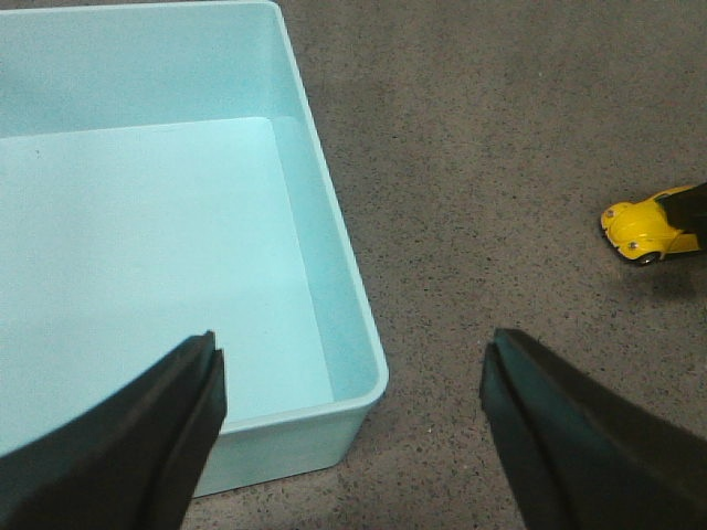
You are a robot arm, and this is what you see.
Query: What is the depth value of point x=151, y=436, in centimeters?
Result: about 8.4 cm
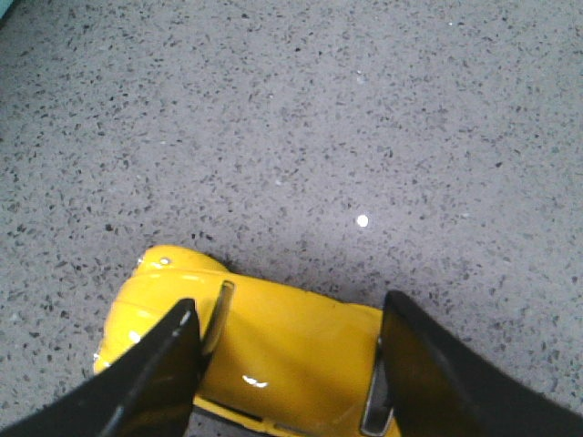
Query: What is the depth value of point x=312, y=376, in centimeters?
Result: about 11.3 cm
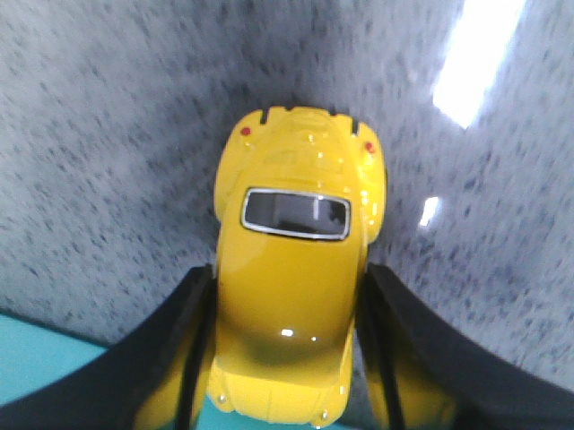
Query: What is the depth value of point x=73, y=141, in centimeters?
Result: about 14.6 cm
